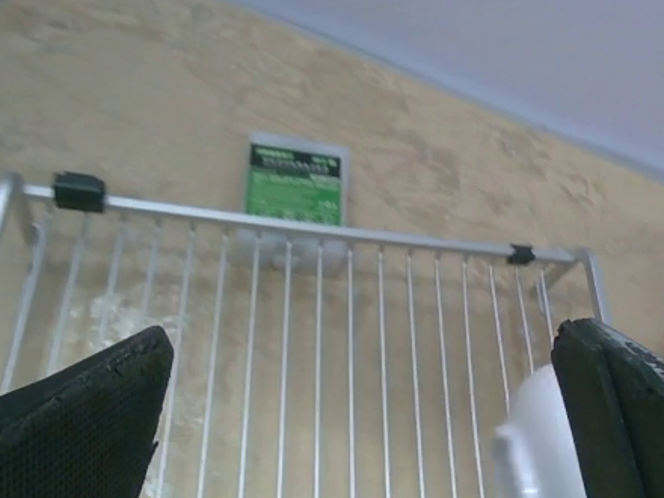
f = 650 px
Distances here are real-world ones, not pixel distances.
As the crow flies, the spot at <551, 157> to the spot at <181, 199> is 38.0cm.
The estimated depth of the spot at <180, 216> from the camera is 47.3cm.
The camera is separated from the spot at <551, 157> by 66.7cm.
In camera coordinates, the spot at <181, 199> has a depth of 54.2cm.
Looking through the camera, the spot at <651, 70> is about 61.5cm away.
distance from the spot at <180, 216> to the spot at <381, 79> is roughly 28.9cm
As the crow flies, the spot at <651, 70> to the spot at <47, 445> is 66.5cm.
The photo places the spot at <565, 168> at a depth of 66.5cm.
